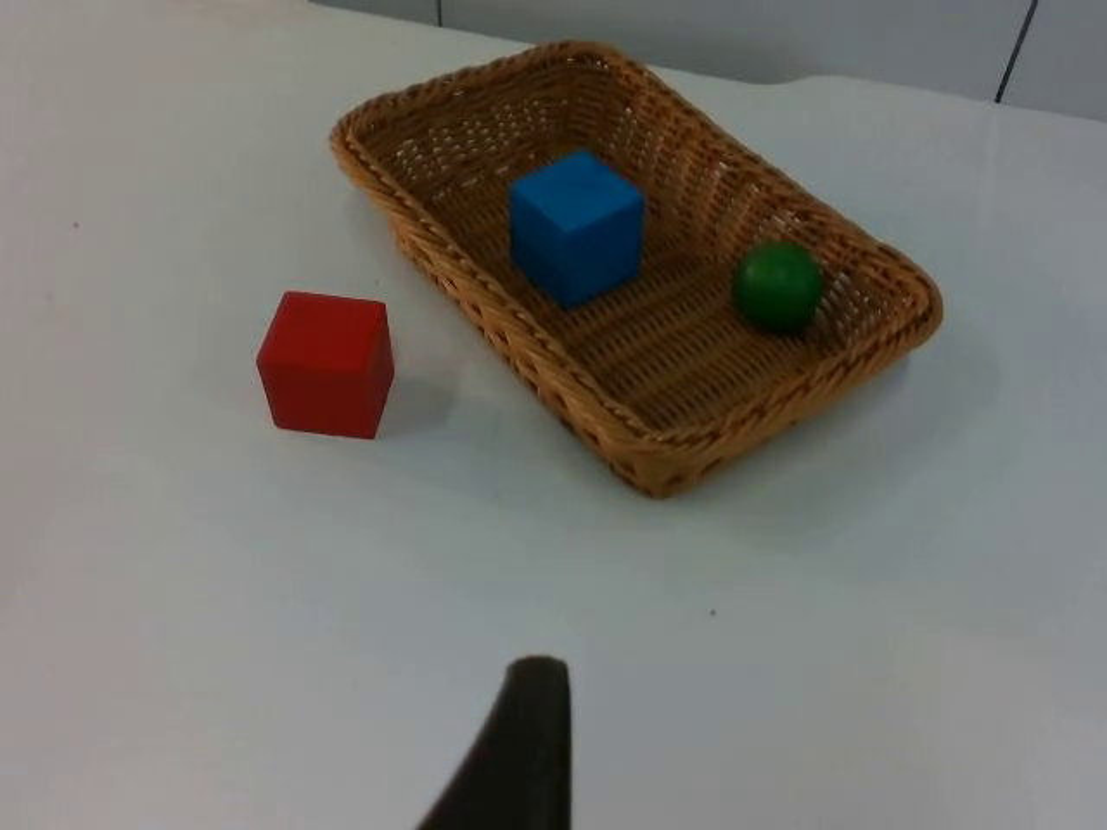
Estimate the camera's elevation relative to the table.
About 39 centimeters
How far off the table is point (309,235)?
About 0 centimeters
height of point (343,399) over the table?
About 3 centimeters
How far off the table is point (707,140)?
About 5 centimeters
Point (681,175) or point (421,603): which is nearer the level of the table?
Point (421,603)
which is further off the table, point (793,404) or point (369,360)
Point (793,404)
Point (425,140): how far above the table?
About 4 centimeters
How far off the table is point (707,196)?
About 3 centimeters
